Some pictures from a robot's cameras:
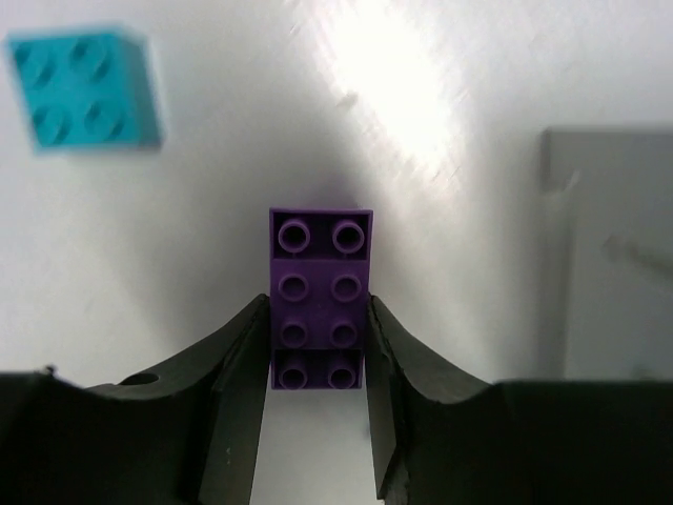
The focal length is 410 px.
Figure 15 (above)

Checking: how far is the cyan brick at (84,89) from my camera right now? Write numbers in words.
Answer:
Eleven centimetres.
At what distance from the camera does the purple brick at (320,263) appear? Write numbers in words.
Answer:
Thirteen centimetres.
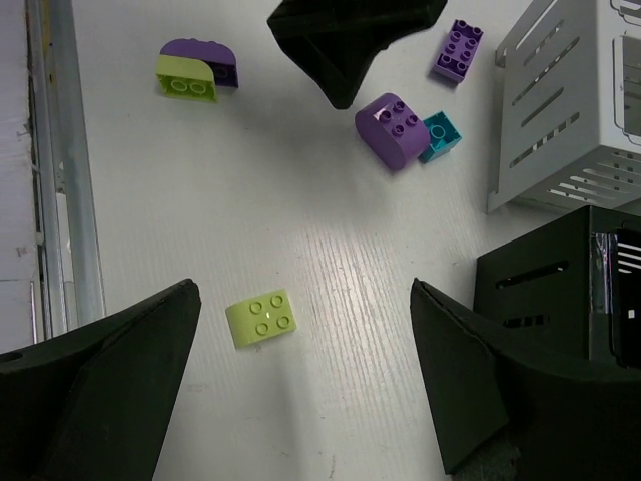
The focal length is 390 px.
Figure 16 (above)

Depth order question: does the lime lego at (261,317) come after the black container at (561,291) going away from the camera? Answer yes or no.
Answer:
Yes.
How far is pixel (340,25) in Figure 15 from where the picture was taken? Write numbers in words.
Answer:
Thirteen centimetres.
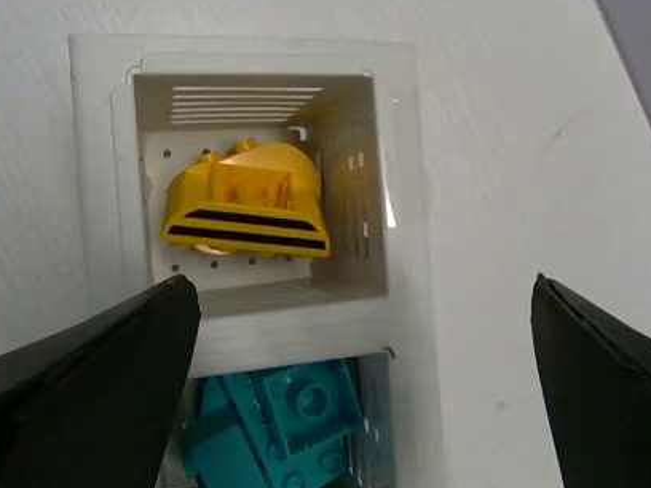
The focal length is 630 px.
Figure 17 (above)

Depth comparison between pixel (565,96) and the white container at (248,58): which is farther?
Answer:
Pixel (565,96).
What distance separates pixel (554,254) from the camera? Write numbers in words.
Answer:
Thirty-seven centimetres.
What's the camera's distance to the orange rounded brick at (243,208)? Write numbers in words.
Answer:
Twenty-three centimetres.
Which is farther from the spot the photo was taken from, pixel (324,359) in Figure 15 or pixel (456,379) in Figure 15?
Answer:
Pixel (324,359) in Figure 15.
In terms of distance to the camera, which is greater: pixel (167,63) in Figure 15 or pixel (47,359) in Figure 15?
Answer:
Pixel (47,359) in Figure 15.
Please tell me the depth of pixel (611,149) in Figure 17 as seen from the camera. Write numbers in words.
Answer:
Thirty-eight centimetres.
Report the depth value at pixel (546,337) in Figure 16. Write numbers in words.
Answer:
Twenty-three centimetres.
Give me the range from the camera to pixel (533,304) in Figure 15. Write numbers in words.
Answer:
Sixteen centimetres.
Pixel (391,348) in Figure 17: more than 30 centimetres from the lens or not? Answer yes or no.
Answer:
No.
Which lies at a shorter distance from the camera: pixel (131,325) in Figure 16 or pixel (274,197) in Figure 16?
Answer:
Pixel (131,325) in Figure 16.
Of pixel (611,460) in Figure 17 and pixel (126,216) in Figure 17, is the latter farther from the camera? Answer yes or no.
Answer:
Yes.
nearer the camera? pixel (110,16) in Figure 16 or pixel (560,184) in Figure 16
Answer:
Pixel (560,184) in Figure 16.
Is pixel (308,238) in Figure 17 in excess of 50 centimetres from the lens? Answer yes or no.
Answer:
No.
